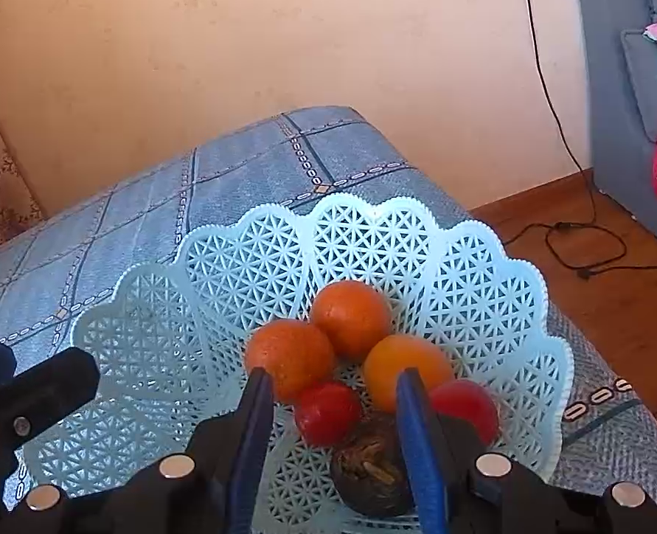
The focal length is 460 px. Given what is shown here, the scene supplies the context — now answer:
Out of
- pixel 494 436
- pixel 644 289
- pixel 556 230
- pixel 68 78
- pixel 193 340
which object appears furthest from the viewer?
pixel 556 230

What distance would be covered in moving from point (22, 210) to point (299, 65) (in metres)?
0.856

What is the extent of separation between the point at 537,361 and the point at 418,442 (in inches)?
2.98

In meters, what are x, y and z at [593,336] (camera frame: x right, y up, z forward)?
(0.670, -0.176, 0.999)

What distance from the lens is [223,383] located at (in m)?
0.227

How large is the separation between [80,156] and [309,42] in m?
0.682

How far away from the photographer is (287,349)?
0.612ft

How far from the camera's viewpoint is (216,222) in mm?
367

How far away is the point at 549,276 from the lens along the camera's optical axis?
119.9 centimetres

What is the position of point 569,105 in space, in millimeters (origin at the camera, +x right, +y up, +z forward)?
(785, 526, 1261)

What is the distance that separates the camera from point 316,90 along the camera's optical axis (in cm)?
112.2

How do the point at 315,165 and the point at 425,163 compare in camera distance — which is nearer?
the point at 315,165

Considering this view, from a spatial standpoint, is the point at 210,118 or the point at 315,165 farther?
the point at 210,118

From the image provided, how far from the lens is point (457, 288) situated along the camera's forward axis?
0.203 m

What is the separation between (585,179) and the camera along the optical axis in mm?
1410

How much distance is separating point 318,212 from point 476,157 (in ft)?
3.933

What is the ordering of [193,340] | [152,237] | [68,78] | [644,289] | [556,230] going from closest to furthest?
[193,340] → [152,237] → [68,78] → [644,289] → [556,230]

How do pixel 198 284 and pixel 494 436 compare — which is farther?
pixel 198 284

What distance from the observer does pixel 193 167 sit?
50.3 cm

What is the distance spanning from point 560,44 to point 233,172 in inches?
47.93

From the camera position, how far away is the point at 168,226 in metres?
0.397

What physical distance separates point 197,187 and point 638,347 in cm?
106.0

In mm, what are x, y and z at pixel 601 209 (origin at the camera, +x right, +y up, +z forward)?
(934, 197, 1344)
